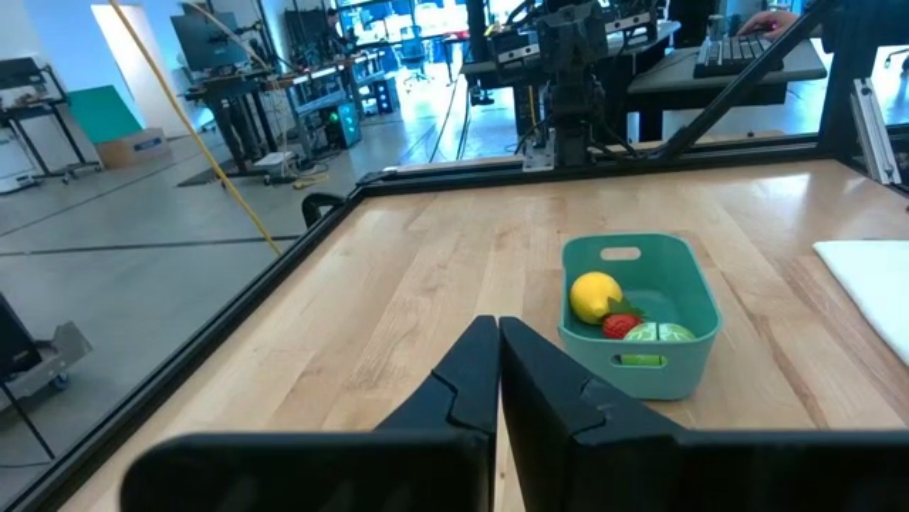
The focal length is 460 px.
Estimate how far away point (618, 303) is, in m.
0.36
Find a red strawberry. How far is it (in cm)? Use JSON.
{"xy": [619, 322], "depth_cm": 34.4}
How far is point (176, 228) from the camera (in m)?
3.27
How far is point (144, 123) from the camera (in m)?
5.36
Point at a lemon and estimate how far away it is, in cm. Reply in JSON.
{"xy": [594, 289], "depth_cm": 37.0}
